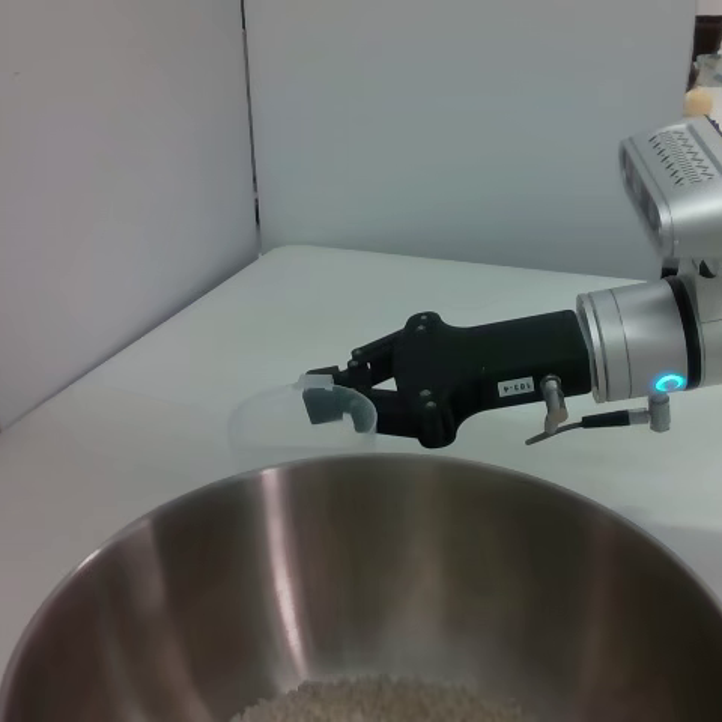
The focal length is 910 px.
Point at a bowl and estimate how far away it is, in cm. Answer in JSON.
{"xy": [430, 567], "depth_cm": 37.3}
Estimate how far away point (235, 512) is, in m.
0.362
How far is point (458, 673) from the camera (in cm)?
36.8
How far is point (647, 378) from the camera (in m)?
0.428
